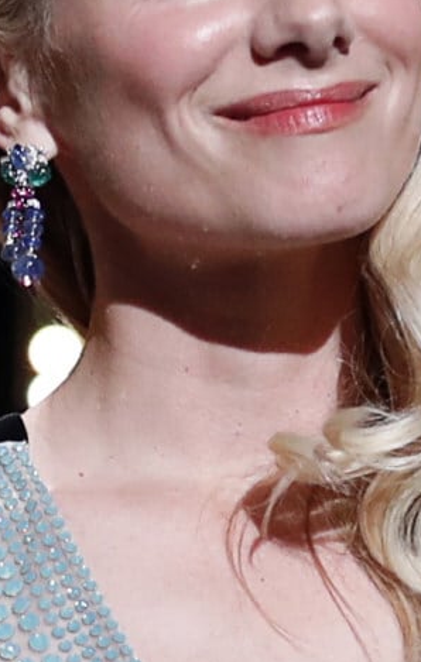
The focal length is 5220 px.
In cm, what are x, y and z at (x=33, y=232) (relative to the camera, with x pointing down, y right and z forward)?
(-8, -14, 425)

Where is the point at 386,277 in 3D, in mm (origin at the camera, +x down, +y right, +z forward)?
(-42, 139, 4109)

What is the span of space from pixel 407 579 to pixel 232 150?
36 centimetres

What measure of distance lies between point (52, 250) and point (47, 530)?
493mm

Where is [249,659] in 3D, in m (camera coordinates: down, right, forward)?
(0.24, 0.03, 3.86)

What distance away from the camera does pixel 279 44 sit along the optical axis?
12.6 feet

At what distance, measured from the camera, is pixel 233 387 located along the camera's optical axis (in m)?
4.06

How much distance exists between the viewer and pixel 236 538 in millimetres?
4010

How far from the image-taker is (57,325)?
225 inches

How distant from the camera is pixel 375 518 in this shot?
3.99 metres

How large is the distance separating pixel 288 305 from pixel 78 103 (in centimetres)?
23

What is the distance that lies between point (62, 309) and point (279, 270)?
46 centimetres

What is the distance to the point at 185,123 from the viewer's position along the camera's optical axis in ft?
12.7

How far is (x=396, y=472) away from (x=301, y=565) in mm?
104

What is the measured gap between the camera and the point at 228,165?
12.7 feet

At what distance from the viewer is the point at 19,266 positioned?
4.25m

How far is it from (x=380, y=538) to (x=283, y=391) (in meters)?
0.17

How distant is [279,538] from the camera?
4.03 metres
